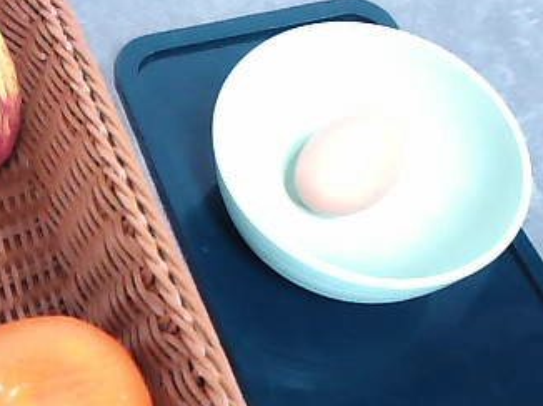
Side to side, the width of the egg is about 49 millimetres.
